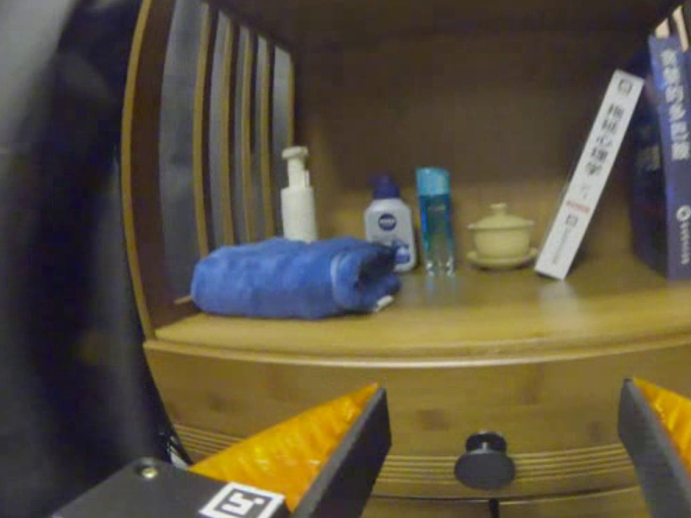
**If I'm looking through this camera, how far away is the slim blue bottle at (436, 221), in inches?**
Somewhere near 21.4 inches.

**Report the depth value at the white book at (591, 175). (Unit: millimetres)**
393 millimetres.

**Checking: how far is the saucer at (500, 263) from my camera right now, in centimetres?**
The saucer at (500, 263) sits about 50.4 centimetres away.

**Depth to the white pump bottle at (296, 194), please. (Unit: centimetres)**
About 57.7 centimetres from the camera.

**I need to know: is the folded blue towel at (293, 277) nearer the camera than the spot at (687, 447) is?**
no

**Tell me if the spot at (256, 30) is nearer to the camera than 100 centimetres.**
yes

